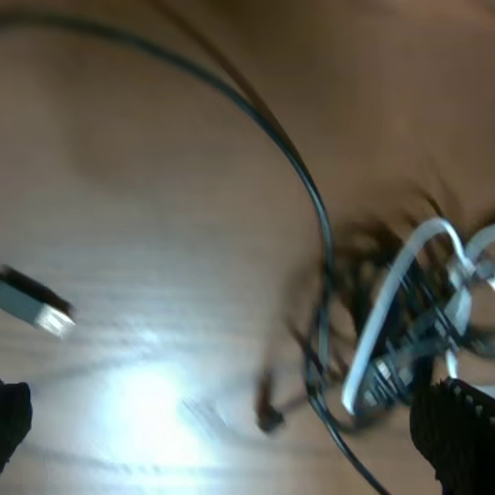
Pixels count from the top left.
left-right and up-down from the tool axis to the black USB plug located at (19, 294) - Left 9.7 centimeters, then down 4.3 centimeters.
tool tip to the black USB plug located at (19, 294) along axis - 11.2 centimeters.
